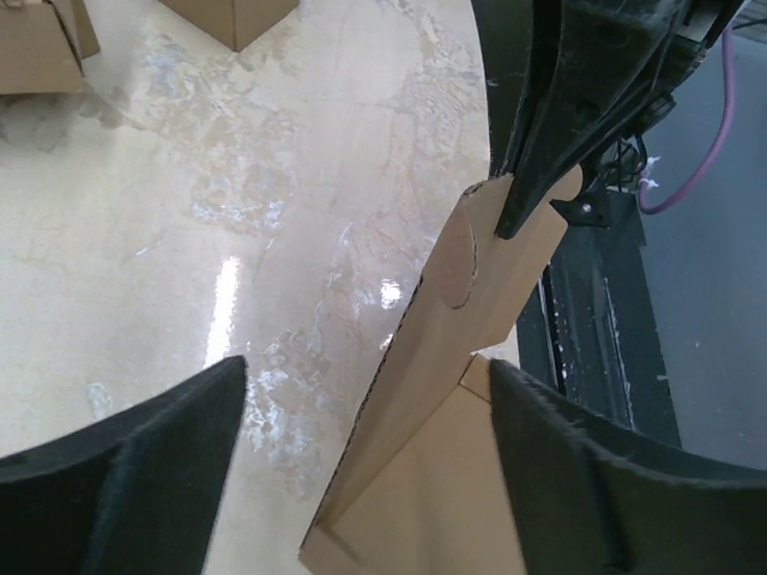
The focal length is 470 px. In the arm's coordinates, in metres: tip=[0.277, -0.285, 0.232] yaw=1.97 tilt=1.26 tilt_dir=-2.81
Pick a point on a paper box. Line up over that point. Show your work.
Paper box: at (46, 35)
Going straight down, the gripper lands at: (311, 440)
Gap right in the image ≈ -0.193 m
Gap up in the image ≈ 0.231 m
Image right, in the arm's axes = (cos(yaw), sin(yaw)) = (cos(1.97), sin(1.97)) = (-0.389, 0.921)
Image up, in the arm's axes = (-sin(yaw), cos(yaw)) = (-0.921, -0.389)
Move = gap right · image right + gap up · image up = -0.193 · (-0.389, 0.921) + 0.231 · (-0.921, -0.389) = (-0.138, -0.268) m
Target = tip + move = (0.277, -0.285) + (-0.138, -0.268) = (0.139, -0.553) m
Distance to move = √((-0.138)² + (-0.268)²) = 0.301 m
Already lined up (within 0.02 m)? 0.301 ≥ 0.02, so no
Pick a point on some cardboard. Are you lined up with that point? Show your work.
Cardboard: at (235, 23)
Going straight down, the gripper lands at: (311, 440)
Gap right in the image ≈ -0.099 m
Gap up in the image ≈ 0.366 m
Image right, in the arm's axes = (cos(yaw), sin(yaw)) = (cos(1.97), sin(1.97)) = (-0.389, 0.921)
Image up, in the arm's axes = (-sin(yaw), cos(yaw)) = (-0.921, -0.389)
Move = gap right · image right + gap up · image up = -0.099 · (-0.389, 0.921) + 0.366 · (-0.921, -0.389) = (-0.299, -0.234) m
Target = tip + move = (0.277, -0.285) + (-0.299, -0.234) = (-0.022, -0.519) m
Distance to move = √((-0.299)² + (-0.234)²) = 0.380 m
Lined up (within 0.02 m)? 0.380 ≥ 0.02, so no
